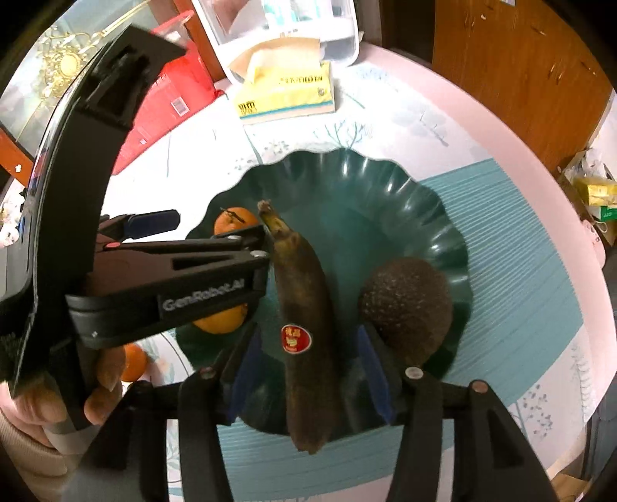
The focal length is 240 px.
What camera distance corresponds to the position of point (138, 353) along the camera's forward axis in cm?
17.5

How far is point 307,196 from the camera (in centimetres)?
21.2

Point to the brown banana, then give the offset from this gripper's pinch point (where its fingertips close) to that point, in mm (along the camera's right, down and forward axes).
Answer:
(305, 309), offset (-4, -10, 13)

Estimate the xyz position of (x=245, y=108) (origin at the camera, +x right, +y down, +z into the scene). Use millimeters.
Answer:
(-86, -212, 260)

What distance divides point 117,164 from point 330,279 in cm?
48.0

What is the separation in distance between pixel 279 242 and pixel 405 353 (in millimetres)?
101

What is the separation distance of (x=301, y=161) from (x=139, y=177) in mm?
314

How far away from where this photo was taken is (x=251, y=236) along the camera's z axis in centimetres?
14.3

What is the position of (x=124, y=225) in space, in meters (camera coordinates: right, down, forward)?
(-0.126, -0.027, 0.122)

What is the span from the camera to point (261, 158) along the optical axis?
0.842 ft

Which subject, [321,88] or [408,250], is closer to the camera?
[408,250]

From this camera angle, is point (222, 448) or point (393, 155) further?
point (393, 155)

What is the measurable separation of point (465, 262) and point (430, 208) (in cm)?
5.1

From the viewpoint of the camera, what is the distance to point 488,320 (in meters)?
0.15

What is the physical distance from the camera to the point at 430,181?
0.20 m

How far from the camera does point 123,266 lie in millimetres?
62

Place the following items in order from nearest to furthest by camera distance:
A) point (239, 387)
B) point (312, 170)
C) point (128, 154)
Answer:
1. point (239, 387)
2. point (312, 170)
3. point (128, 154)

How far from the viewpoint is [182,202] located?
0.847ft
